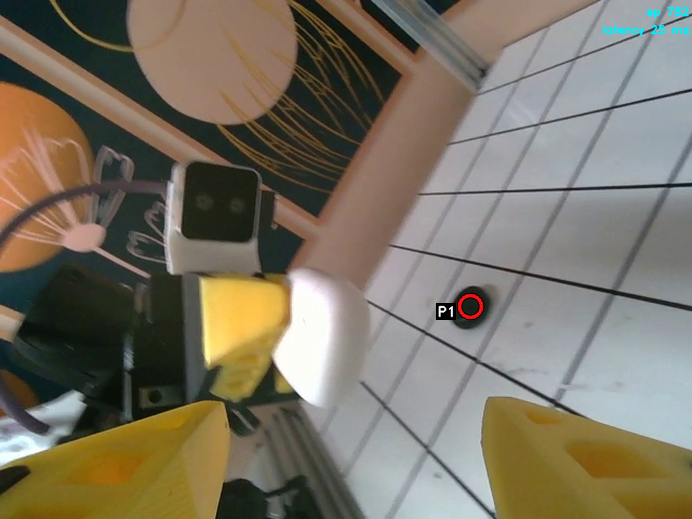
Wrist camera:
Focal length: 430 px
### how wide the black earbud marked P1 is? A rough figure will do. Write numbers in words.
Forty-seven millimetres.

